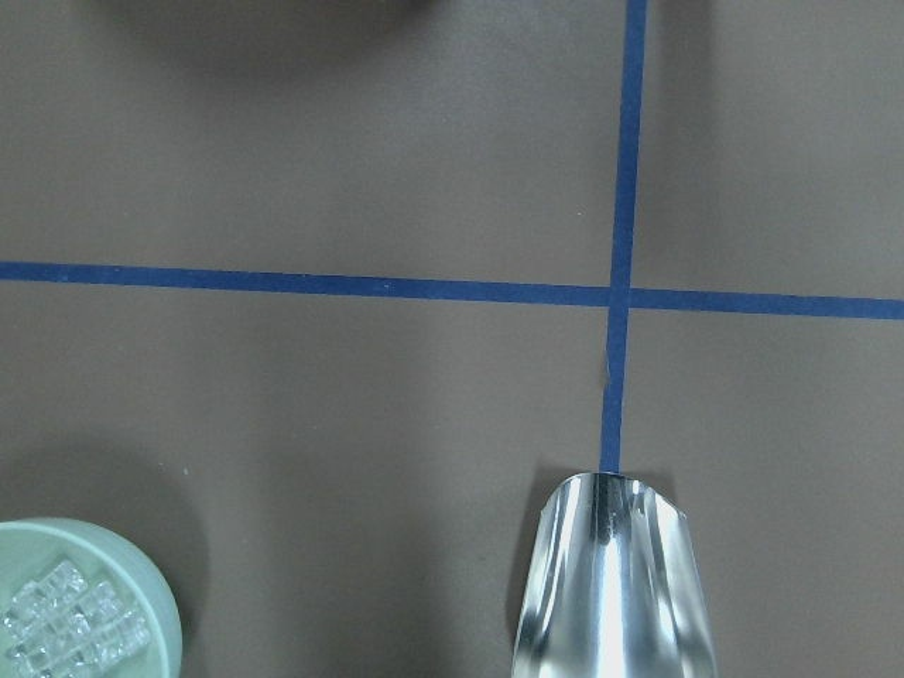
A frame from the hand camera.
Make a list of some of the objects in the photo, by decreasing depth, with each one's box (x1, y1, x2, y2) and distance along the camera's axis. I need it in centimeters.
- light green bowl: [0, 518, 182, 678]; 33.9 cm
- clear plastic block: [1, 559, 151, 678]; 33.1 cm
- shiny metal cup: [511, 473, 718, 678]; 31.1 cm

